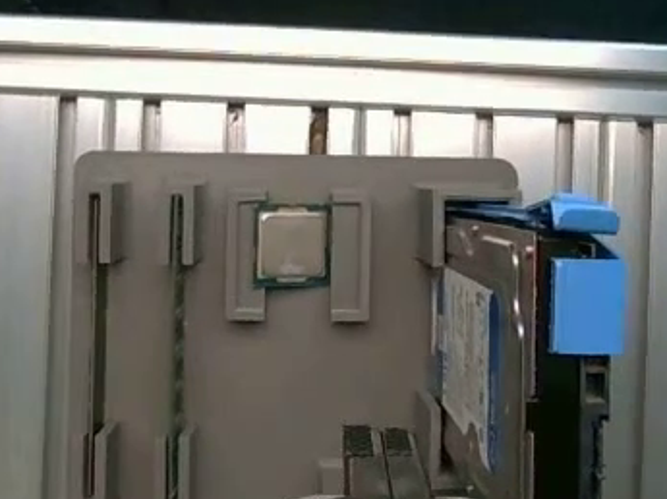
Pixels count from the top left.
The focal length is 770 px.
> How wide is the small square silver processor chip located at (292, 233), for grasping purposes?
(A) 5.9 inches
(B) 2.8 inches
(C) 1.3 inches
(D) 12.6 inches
C
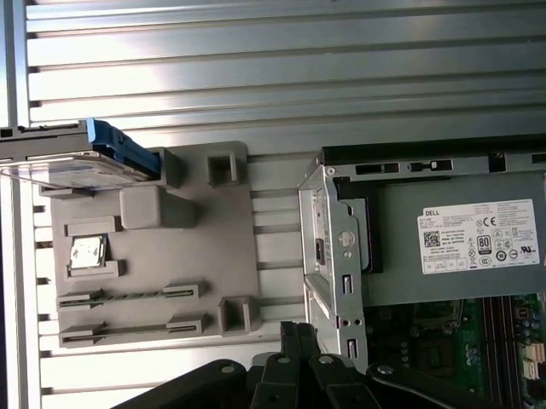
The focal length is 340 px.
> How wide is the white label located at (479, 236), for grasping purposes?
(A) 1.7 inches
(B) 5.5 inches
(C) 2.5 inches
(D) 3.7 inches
A
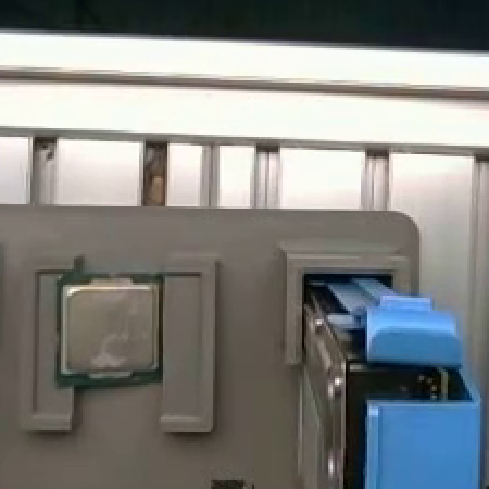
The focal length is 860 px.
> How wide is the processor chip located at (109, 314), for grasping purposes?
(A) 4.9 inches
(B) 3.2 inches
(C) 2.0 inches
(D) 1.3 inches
D
